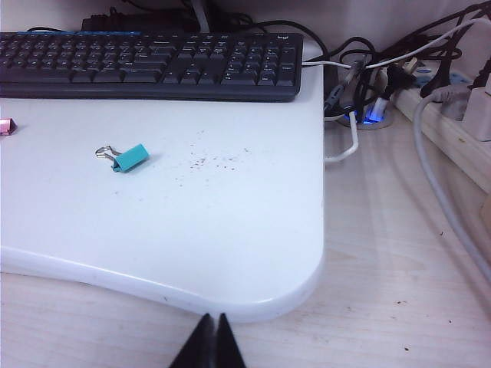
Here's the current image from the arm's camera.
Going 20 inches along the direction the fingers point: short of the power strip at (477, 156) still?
No.
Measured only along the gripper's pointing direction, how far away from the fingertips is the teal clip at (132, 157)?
7.1 inches.
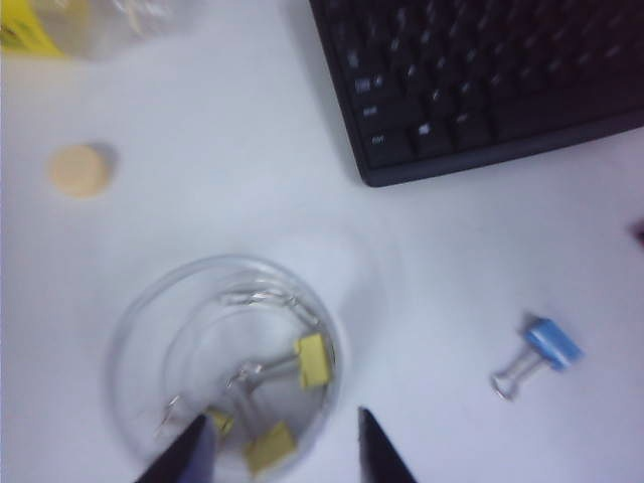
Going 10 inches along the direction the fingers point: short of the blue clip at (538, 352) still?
No.
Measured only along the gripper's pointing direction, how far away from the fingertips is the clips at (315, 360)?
4.6 inches.
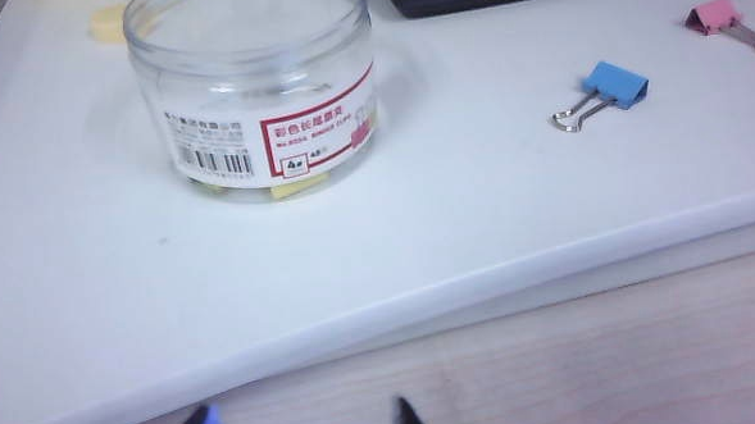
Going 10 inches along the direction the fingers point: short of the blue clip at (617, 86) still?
No.
